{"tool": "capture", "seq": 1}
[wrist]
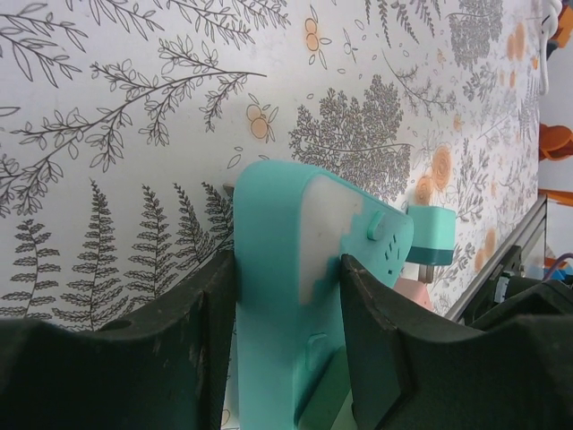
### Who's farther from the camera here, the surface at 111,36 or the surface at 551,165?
The surface at 551,165.

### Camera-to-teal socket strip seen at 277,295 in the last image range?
13.1 centimetres.

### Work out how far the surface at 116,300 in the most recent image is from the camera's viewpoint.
12.9 centimetres.

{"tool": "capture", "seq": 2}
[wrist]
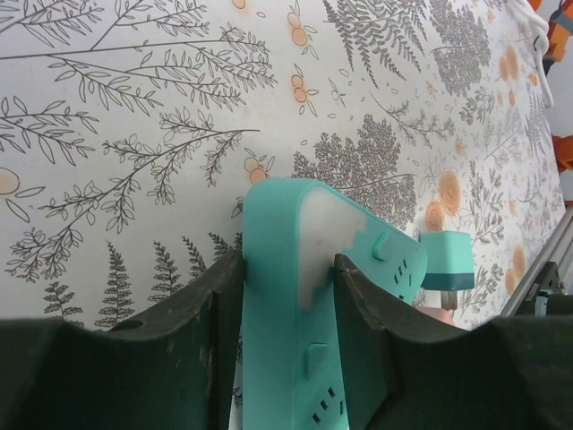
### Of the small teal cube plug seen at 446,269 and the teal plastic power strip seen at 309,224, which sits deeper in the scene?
The small teal cube plug.

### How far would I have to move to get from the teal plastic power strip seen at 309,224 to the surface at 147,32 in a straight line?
11.0 centimetres.

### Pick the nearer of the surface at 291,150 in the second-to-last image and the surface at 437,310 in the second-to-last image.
The surface at 291,150 in the second-to-last image.

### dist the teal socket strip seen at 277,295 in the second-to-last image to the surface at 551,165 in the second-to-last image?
70.7 centimetres.

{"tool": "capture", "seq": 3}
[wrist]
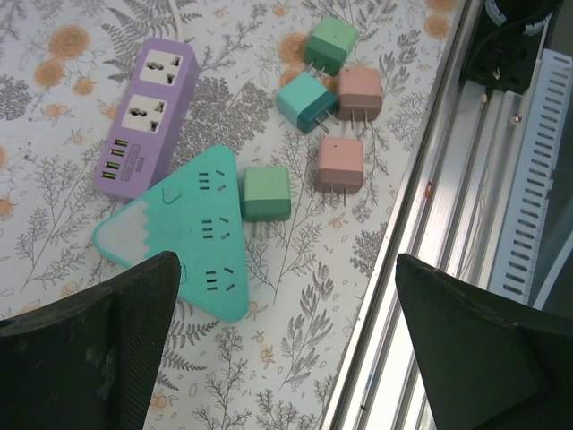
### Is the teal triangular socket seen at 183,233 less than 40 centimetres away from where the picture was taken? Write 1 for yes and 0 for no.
1

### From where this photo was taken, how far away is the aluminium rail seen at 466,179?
34.5 centimetres.

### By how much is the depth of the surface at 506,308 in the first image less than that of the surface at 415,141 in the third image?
22.9 centimetres.

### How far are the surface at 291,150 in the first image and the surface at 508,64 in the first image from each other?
39.5 centimetres.

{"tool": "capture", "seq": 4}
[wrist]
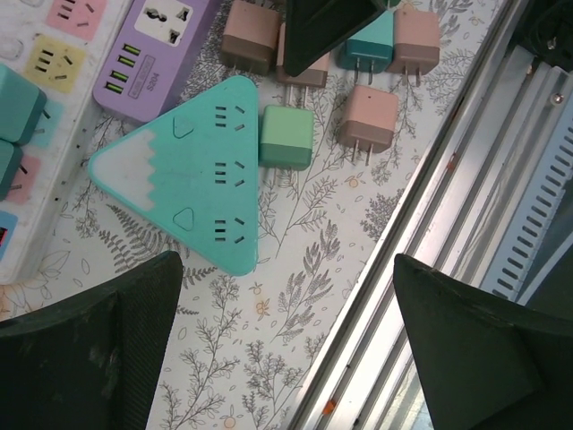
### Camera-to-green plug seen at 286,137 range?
27.2 centimetres.

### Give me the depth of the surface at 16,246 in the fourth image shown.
24.0 centimetres.

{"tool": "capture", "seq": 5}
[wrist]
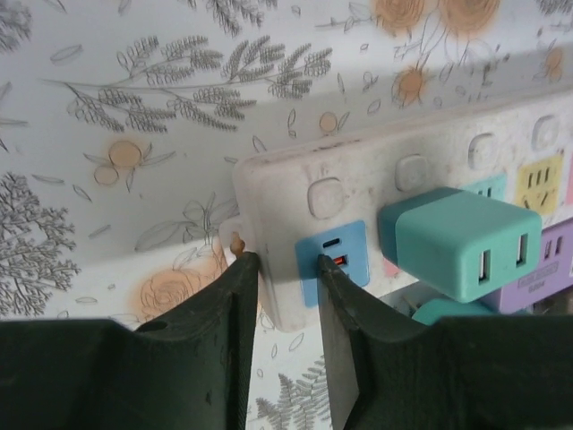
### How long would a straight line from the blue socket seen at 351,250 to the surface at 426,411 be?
11.7 centimetres.

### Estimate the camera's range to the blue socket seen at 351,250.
15.4 centimetres.

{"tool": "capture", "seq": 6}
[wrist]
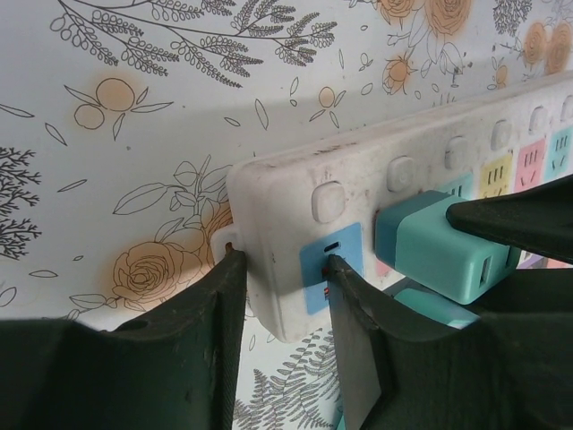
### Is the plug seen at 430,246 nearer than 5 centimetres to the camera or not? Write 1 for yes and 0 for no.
0

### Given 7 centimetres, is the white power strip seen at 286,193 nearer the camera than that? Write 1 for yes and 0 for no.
0

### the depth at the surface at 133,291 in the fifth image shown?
15.6 centimetres.

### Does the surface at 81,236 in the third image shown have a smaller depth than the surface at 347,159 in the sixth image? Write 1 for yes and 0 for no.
0

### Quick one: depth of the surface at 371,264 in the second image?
17.6 centimetres.

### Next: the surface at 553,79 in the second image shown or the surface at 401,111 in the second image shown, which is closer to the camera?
The surface at 401,111 in the second image shown.

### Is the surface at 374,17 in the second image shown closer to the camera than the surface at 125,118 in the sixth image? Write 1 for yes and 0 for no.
0

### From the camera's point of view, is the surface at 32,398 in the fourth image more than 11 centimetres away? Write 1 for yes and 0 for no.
0

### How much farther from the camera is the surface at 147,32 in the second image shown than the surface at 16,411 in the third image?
8.6 centimetres.

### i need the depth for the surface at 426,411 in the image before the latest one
3.8 centimetres.

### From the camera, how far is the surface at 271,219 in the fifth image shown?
13.5 centimetres.

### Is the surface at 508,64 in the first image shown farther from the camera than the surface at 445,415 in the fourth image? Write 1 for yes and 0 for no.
1

